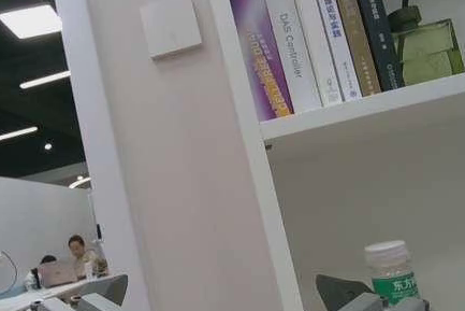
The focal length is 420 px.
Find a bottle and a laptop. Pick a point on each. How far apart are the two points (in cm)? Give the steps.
Bottle: pixel (387, 258), depth ≈ 40.3 cm
Laptop: pixel (57, 272), depth ≈ 408.2 cm
Difference across the image ≈ 173.1 cm
Depth difference = 408.2 - 40.3 = 367.9 cm
Distance = √(difference across the image² + depth difference²) = √(173.1² + 367.9²) = 406.6 cm
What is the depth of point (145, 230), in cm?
67.1
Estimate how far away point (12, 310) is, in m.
2.791
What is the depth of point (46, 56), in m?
5.789
